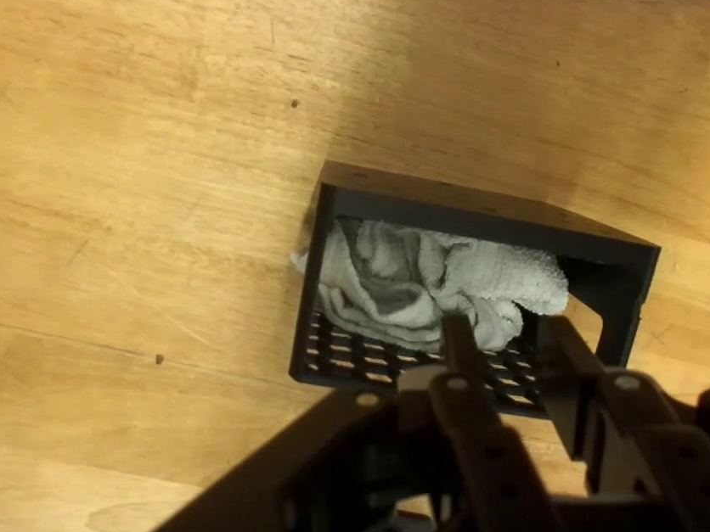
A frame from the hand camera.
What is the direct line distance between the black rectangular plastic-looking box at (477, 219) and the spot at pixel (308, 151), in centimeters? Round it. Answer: 15 centimeters
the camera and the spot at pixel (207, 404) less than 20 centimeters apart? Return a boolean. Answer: false
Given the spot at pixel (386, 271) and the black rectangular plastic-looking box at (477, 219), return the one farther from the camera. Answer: the spot at pixel (386, 271)
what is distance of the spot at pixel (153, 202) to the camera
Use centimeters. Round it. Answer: 36 centimeters
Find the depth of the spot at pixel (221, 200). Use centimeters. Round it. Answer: 36 centimeters
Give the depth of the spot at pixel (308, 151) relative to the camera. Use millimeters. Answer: 352 millimeters
